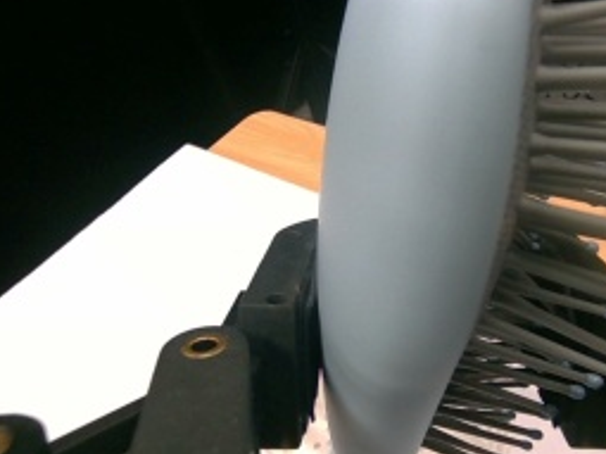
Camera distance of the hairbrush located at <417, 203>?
0.054 metres.
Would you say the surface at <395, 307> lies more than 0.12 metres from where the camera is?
No.
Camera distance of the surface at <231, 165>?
0.526 metres.
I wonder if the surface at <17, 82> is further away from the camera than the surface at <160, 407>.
Yes.
